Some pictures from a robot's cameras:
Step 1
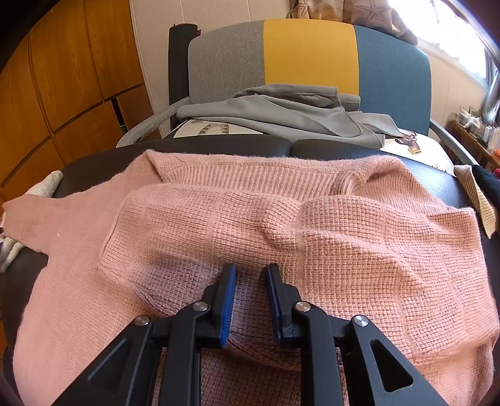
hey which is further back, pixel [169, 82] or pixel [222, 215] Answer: Pixel [169, 82]
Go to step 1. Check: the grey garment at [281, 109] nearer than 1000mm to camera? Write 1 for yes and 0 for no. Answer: 1
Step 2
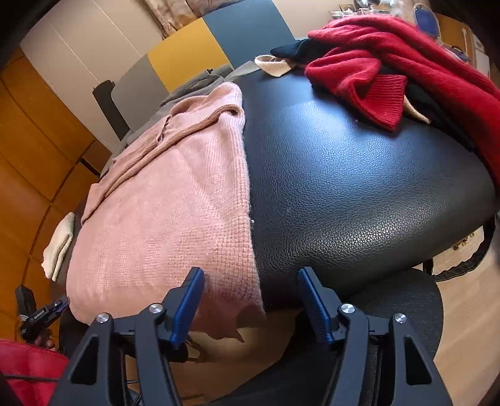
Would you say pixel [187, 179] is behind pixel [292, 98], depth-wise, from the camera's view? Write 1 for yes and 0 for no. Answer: 0
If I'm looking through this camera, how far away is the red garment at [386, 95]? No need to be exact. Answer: 134mm
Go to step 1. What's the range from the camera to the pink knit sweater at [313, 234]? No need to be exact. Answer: 111mm
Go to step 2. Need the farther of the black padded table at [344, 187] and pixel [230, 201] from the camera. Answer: Pixel [230, 201]
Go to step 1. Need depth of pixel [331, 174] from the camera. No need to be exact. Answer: 161mm
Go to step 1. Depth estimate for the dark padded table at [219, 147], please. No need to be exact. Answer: 292mm
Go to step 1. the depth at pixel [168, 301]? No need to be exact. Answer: 104mm
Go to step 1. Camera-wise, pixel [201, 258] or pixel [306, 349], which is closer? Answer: Pixel [306, 349]
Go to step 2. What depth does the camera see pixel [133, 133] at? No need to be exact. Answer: 993mm
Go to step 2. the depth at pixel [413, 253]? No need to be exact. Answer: 97mm
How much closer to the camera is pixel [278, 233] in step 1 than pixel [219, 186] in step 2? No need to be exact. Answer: 63mm
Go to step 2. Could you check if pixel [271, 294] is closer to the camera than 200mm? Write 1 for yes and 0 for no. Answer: 1
